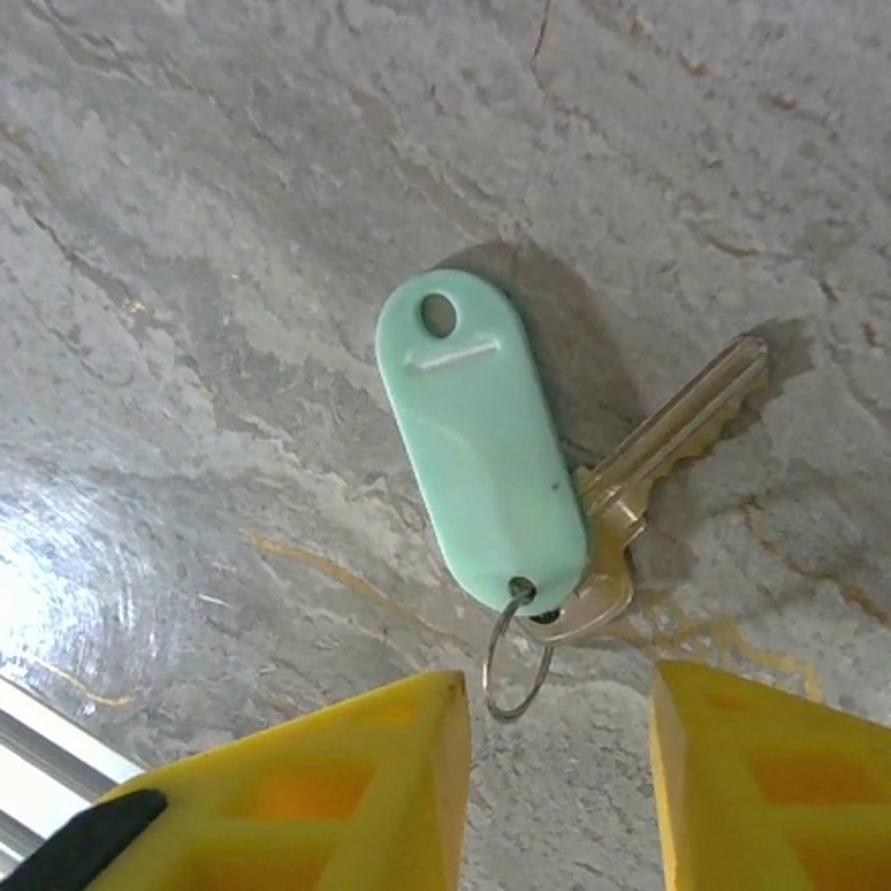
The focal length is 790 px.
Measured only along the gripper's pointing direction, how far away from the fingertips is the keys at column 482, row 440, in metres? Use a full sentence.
For the fingertips to be even with the keys at column 482, row 440, the arm must advance 0.026m.
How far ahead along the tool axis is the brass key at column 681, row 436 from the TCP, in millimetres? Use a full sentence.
The gripper's remaining advance to be level with the brass key at column 681, row 436 is 19mm.
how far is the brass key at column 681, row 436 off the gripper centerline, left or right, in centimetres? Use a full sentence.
I need to move sideways to line up with the brass key at column 681, row 436, and the move is 1.5cm to the right.
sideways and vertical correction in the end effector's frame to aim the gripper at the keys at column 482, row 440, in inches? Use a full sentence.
The alignment correction needed for the keys at column 482, row 440 in the tool frame is 0.4in to the left and 0.9in up.
